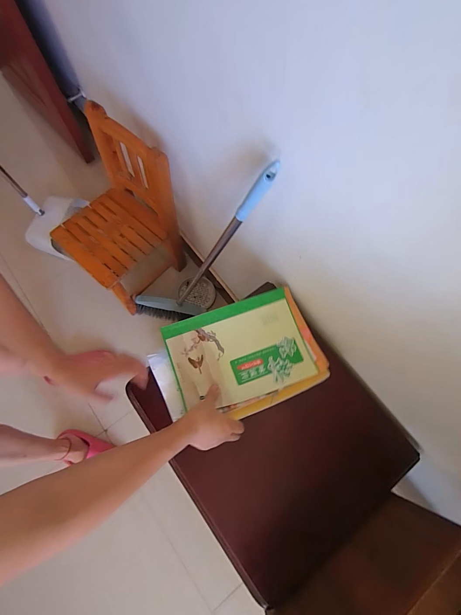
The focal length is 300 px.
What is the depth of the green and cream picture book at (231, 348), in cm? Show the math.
Edge pixels: (174, 375), (303, 331)
Actual span ≈ 26.7 cm
Apparent span = √((303 - 174)² + (375 - 331)²) = 136 px
Distance = focal length · actual span / apparent span = 300 · 26.7 / 136 = 58.9 cm
